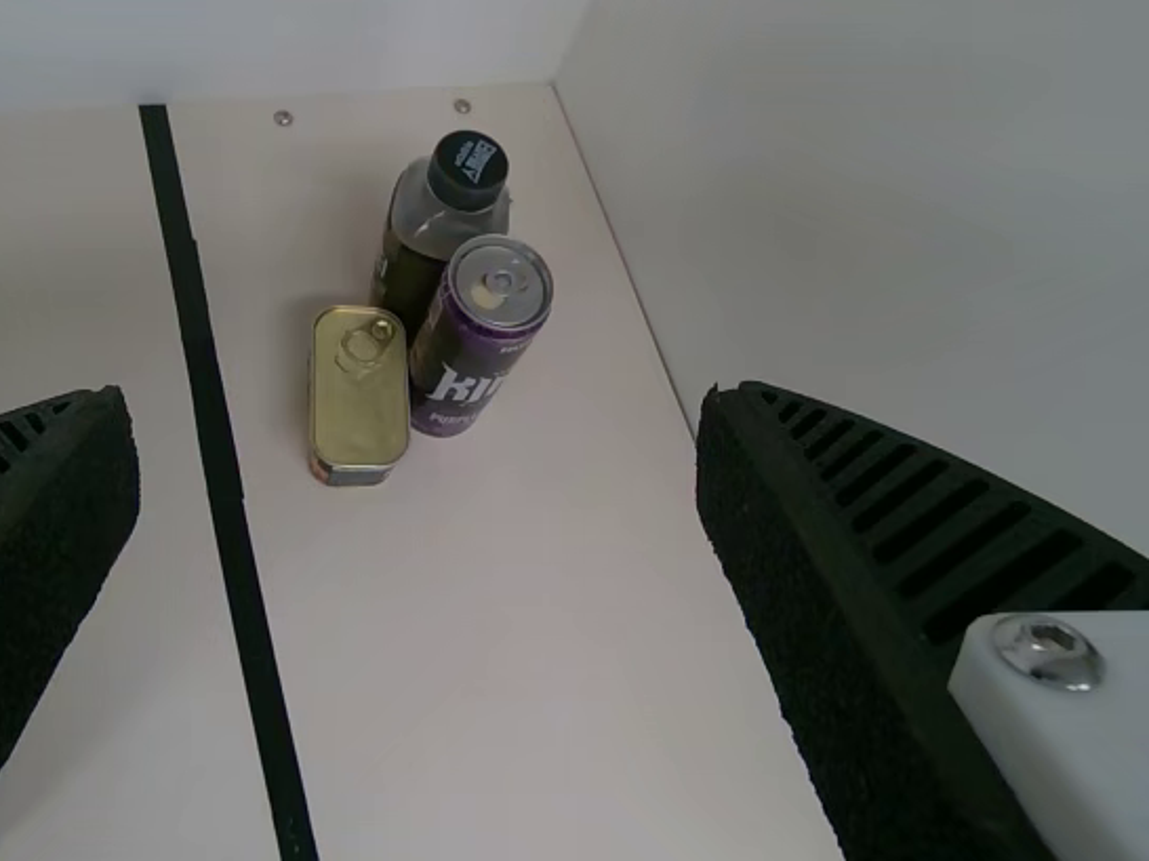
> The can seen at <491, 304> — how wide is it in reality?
5.1cm
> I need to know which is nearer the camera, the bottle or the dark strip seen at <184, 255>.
the bottle
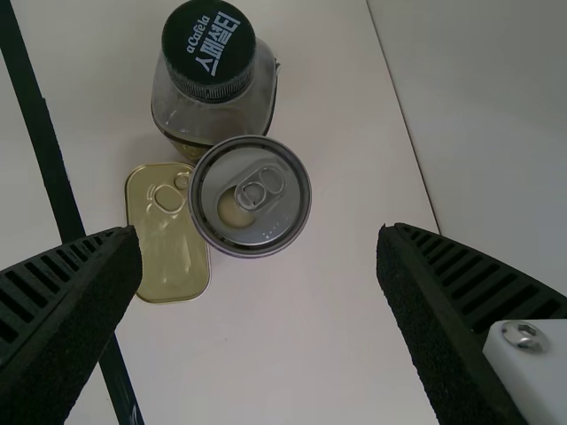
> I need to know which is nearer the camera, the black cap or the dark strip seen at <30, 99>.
the black cap
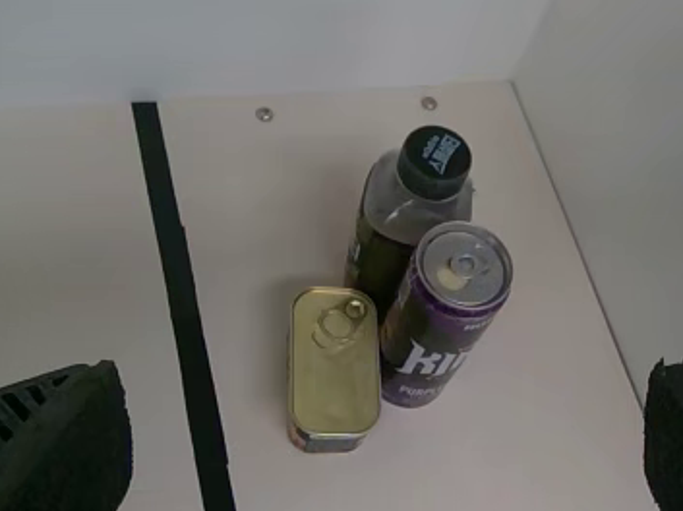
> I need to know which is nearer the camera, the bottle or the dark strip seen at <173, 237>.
the bottle
